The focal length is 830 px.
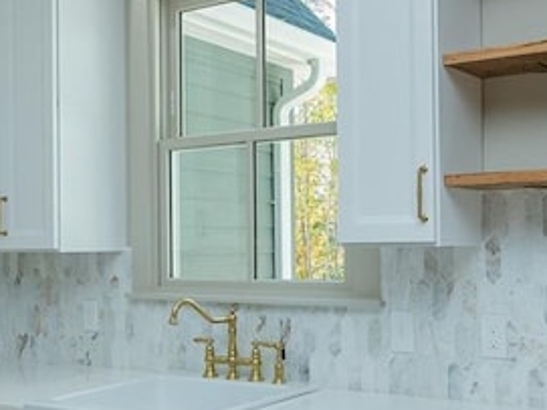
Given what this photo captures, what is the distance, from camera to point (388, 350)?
249cm

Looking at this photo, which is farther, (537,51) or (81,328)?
(81,328)

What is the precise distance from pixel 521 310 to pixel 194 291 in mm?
1244

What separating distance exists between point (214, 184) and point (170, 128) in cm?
29

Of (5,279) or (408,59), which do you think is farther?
(5,279)

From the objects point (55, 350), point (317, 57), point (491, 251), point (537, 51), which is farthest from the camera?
point (55, 350)

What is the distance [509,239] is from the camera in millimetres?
2260

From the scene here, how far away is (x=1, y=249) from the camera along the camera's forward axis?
3.11m

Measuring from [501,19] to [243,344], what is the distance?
137 cm

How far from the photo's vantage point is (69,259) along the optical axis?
3379 millimetres

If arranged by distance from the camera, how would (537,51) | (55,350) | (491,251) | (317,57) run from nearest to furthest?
(537,51) < (491,251) < (317,57) < (55,350)

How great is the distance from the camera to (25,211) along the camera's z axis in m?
3.04

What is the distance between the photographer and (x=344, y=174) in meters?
2.24

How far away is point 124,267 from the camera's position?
3212mm

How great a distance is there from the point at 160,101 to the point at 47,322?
3.32ft

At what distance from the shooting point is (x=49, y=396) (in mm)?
2624

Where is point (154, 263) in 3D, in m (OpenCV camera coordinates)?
(-0.43, 0.22, 3.14)

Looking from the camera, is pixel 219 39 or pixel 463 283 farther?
pixel 219 39

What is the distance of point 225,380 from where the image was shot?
2.76 m

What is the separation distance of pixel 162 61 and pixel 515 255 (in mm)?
1596

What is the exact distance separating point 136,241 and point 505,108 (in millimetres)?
1532

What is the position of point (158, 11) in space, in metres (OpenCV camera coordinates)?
(-0.42, -0.73, 3.21)

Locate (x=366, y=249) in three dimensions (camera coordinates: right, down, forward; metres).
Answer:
(0.29, 0.14, 2.56)
